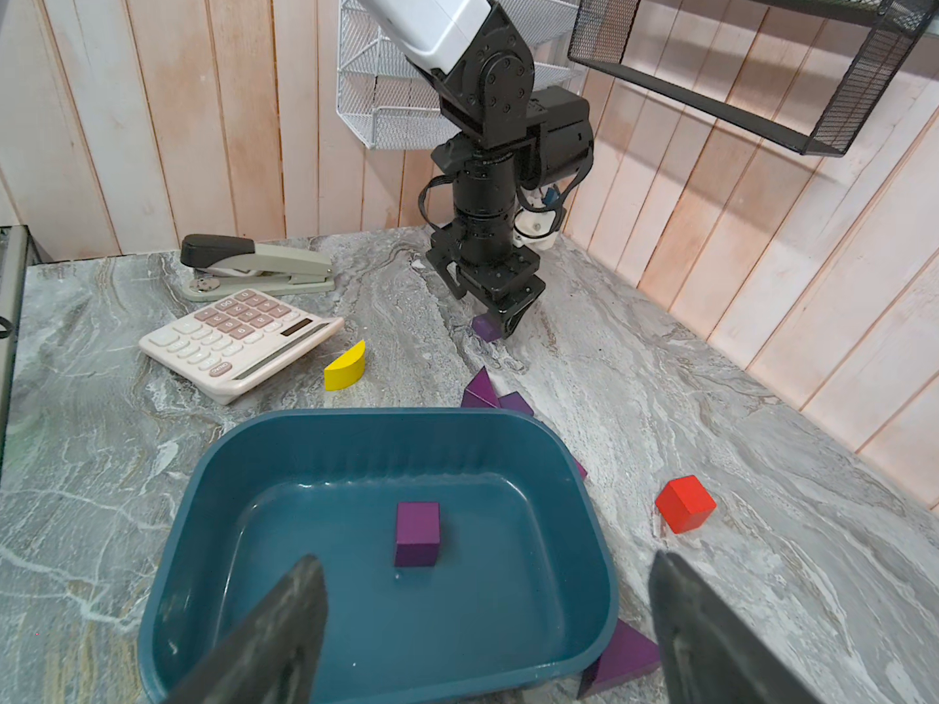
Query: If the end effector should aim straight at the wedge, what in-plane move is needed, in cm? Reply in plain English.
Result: You'd go 7.8 cm to the right and 19.8 cm down.
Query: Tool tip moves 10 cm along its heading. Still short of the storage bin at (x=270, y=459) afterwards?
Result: yep
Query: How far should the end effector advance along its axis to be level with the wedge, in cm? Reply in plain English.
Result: 9.4 cm or so.
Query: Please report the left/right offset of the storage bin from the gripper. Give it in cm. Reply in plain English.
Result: About 15.9 cm to the left.
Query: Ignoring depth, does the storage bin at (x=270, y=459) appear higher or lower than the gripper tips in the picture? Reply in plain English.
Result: In the picture, the storage bin at (x=270, y=459) appears higher than the gripper tips.
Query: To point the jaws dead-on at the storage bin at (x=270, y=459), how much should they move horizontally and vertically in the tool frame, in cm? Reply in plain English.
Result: In the tool frame, pointing the fingers straight at the storage bin at (x=270, y=459) calls for a shift of 15.9 cm to the left and 12.8 cm down.
